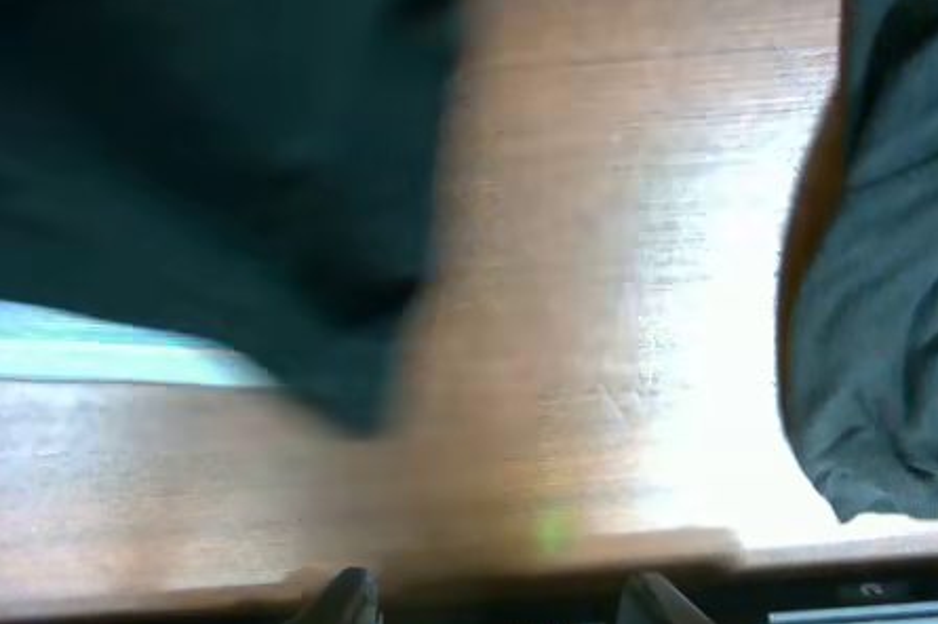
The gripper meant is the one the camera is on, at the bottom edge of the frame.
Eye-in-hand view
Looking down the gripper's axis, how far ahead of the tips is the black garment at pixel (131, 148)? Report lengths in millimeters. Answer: Around 131 millimeters to go.
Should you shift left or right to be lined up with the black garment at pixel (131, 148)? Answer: left
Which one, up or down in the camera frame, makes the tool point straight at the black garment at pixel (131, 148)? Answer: Shift up.
